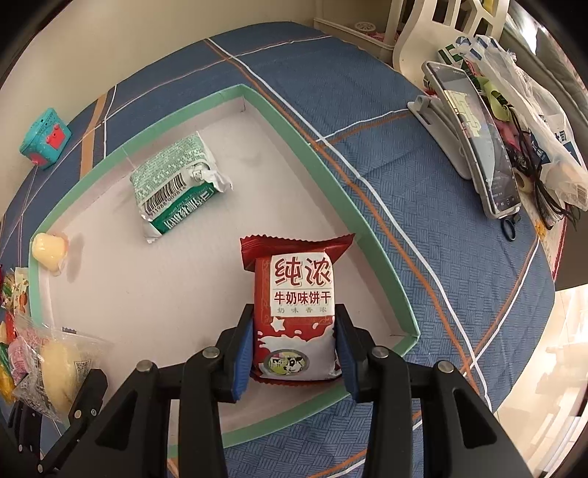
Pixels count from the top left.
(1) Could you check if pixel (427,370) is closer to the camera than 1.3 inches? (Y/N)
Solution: N
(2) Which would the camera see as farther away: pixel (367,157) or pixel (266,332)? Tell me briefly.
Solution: Comparing pixel (266,332) and pixel (367,157), the more distant object is pixel (367,157).
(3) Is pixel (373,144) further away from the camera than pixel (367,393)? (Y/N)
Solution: Y
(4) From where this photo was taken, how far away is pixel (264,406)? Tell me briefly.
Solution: Seen from the camera, pixel (264,406) lies at a depth of 4.5 inches.
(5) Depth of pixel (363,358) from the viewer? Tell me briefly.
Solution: The range from the camera to pixel (363,358) is 2.9 inches.
